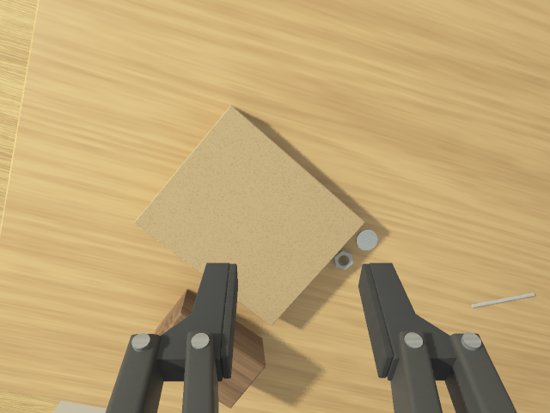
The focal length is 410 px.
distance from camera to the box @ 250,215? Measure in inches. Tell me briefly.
Seen from the camera, the box @ 250,215 lies at a depth of 13.4 in.
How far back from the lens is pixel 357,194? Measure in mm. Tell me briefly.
Measured from the camera, pixel 357,194 is 371 mm away.
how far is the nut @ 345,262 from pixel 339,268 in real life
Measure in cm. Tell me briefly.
From pixel 339,268 to the nut @ 345,262 it is 1.0 cm.
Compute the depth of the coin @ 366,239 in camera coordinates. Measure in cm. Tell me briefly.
Relative to the camera, the coin @ 366,239 sits at a depth of 37.9 cm.
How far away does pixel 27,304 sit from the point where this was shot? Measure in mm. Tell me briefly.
Relative to the camera, pixel 27,304 sits at a depth of 364 mm.
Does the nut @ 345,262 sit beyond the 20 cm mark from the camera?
yes
